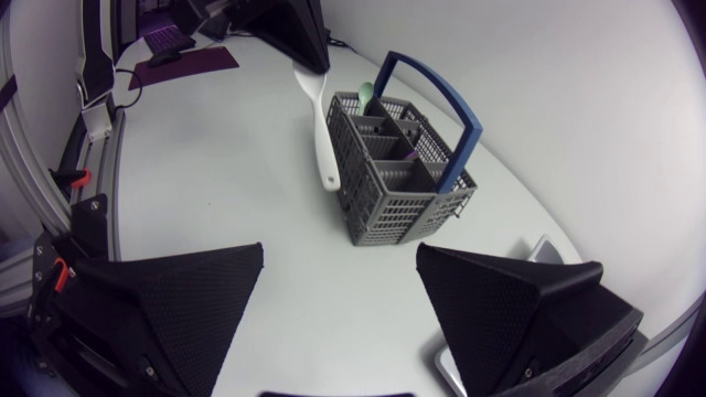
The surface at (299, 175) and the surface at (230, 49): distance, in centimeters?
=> 69.3cm.
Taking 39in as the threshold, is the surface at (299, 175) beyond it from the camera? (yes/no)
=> No.
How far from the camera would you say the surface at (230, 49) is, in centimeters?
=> 75.5cm.
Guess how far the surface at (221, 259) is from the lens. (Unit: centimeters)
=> 6.8cm.
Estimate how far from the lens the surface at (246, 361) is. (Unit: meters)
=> 0.200m.
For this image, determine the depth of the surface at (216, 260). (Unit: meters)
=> 0.065m.
